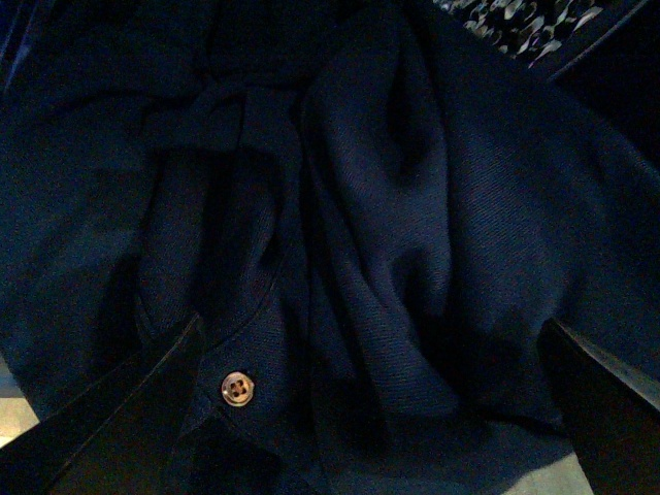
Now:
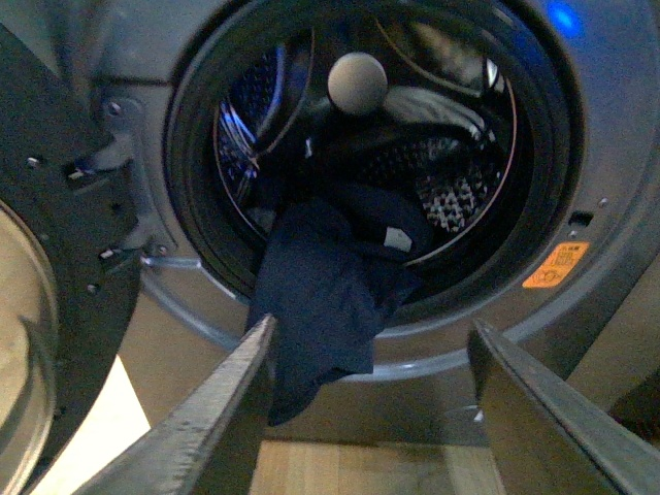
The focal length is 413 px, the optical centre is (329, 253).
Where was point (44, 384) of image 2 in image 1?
out of view
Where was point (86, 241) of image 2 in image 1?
out of view
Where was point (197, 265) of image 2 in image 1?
out of view
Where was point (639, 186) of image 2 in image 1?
out of view
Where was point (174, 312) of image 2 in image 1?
out of view
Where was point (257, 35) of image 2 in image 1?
out of view
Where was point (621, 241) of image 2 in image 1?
out of view
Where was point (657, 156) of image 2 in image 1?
out of view
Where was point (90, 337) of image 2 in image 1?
out of view
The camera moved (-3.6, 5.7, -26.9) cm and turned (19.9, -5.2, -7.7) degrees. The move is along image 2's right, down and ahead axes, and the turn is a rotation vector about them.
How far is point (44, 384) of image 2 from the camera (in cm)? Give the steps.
In image 1: out of view, so can't triangulate
Depth by eye ≈ 29.0 cm
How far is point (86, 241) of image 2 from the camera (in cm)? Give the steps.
In image 1: out of view, so can't triangulate
Depth by eye ≈ 34.9 cm
